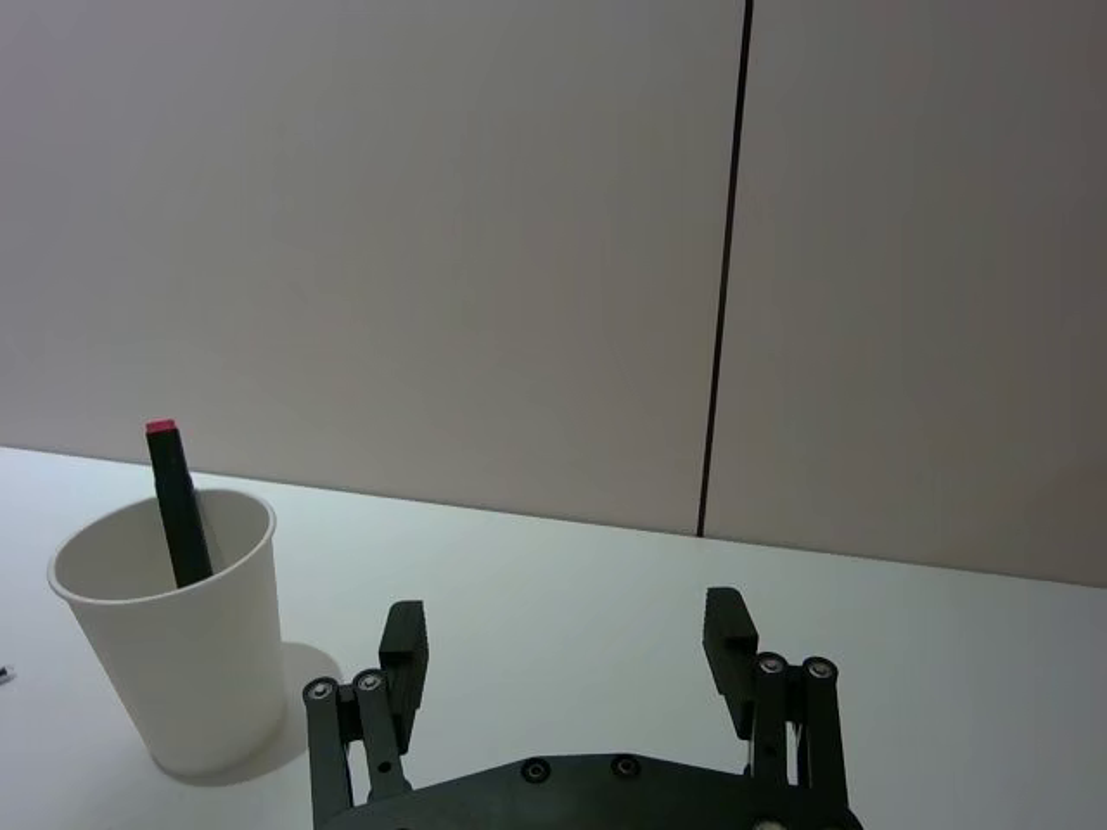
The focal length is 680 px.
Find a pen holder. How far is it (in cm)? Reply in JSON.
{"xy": [191, 656], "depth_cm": 28.6}
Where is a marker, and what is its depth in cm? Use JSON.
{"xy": [179, 509], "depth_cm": 32.8}
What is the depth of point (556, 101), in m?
0.415
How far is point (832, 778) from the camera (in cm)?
12.2
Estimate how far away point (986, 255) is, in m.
0.391
